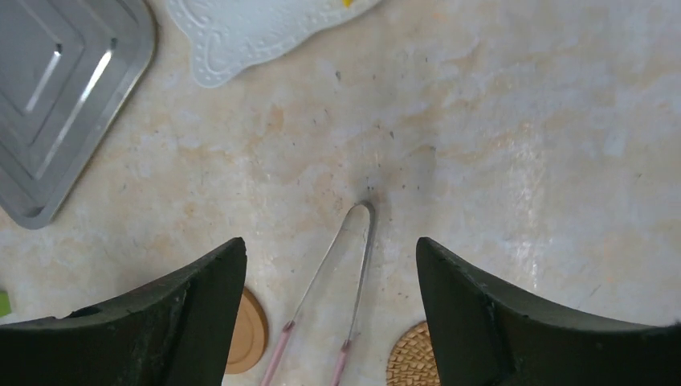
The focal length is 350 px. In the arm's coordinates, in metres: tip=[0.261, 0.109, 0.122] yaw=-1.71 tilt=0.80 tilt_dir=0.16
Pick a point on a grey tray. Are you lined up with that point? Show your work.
Grey tray: pixel (76, 43)
Going straight down, the gripper lands at: (378, 207)
Offset right in the image ≈ -0.269 m
Offset up in the image ≈ 0.134 m
Image right, in the arm's axes = (cos(yaw), sin(yaw)) = (cos(-1.71), sin(-1.71)) = (-0.139, -0.990)
Image up, in the arm's axes = (-sin(yaw), cos(yaw)) = (0.990, -0.139)
Move = offset right × image right + offset up × image up = -0.269 × (-0.139, -0.990) + 0.134 × (0.990, -0.139) = (0.170, 0.248) m
New position = tip + move = (0.261, 0.109) + (0.170, 0.248) = (0.431, 0.357) m
Distance to move = √(0.170² + 0.248²) = 0.301 m
Lined up (within 0.02 m)? 0.301 ≥ 0.02, so no
